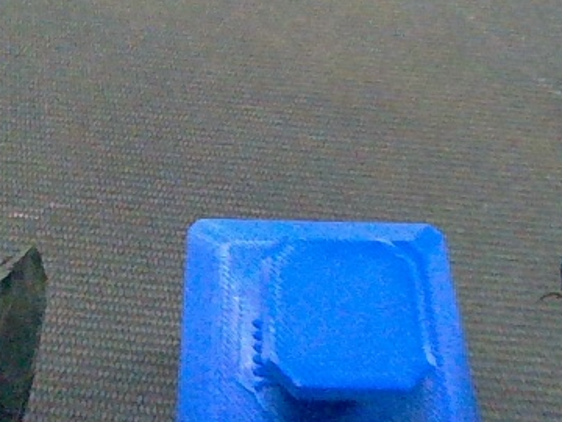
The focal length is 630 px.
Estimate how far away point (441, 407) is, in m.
0.083
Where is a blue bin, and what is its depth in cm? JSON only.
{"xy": [327, 369], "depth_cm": 7.6}
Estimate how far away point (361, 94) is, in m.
0.229
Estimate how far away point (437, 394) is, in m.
0.083
